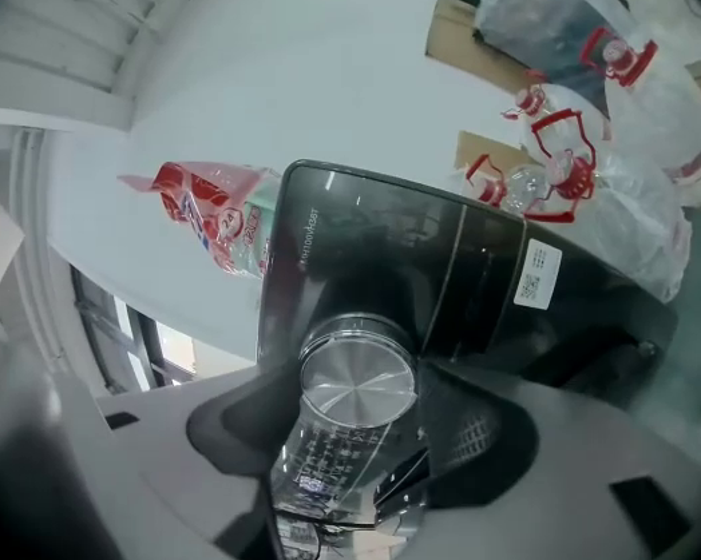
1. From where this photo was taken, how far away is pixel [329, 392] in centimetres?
The camera's distance to pixel [329, 392] comes out to 9.8 centimeters.
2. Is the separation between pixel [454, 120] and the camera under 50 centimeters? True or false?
False
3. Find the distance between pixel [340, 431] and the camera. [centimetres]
From the lens, pixel [340, 431] is about 12.7 centimeters away.
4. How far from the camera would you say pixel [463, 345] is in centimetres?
The depth of pixel [463, 345] is 10.5 centimeters.
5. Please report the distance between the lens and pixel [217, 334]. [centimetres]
Looking through the camera, pixel [217, 334] is about 107.6 centimeters away.
